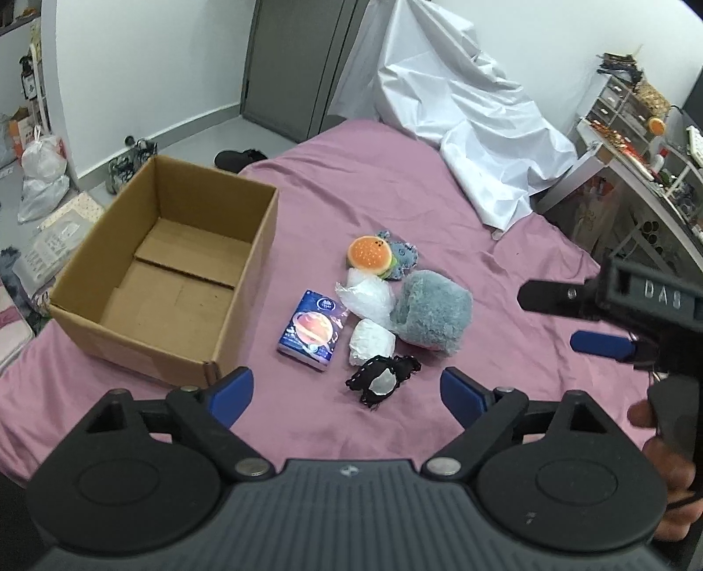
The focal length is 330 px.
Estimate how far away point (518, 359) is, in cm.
34.9
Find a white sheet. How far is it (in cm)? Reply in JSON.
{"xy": [418, 72], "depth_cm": 60.3}
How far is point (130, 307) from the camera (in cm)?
26.9
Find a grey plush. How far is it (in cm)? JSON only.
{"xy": [430, 316], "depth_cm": 28.0}
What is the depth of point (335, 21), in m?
0.902
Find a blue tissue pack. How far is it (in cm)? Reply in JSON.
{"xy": [313, 330], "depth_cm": 29.9}
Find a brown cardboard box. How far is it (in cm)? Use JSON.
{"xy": [157, 292], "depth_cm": 29.0}
